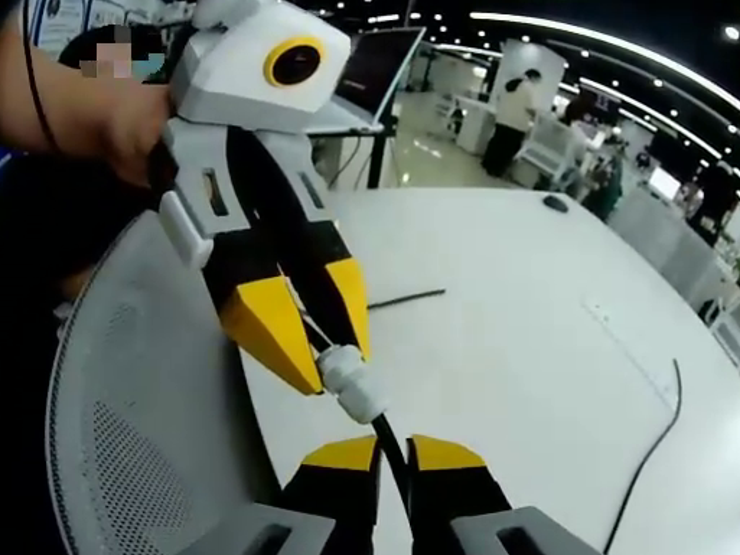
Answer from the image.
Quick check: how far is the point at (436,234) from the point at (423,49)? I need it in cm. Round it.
592 cm

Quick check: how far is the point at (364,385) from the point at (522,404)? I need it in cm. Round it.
30 cm

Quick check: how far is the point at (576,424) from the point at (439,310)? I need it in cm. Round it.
25 cm

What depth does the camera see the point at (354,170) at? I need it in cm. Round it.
212 cm

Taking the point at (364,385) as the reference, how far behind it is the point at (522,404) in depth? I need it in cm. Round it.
21 cm

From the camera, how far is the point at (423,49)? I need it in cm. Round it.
457 cm

